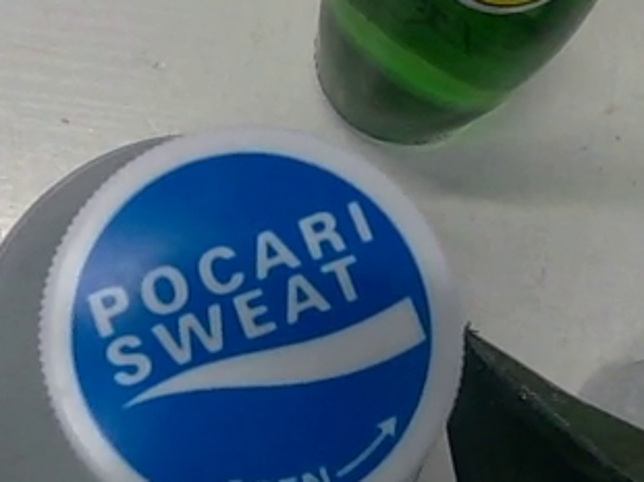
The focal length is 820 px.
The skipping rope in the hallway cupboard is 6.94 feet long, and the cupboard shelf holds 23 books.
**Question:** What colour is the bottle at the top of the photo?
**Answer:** Green

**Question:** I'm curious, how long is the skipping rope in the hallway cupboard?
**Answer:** The skipping rope is 6.94 feet long.

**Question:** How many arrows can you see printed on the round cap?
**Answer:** There is one arrow printed on the cap.

**Question:** Find the depth of the pocari sweat bottle at column 239, row 308. I need it in mm. No need to be exact.
**Answer:** 89 mm

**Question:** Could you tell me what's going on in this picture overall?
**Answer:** A round blue and white Pocari Sweat cap fills much of the view, seen from above. Behind it, the lower part of a green bottle stands on a pale surface, and a dark object pokes in at the lower right.

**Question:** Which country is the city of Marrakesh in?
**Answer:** Marrakesh is in Morocco.

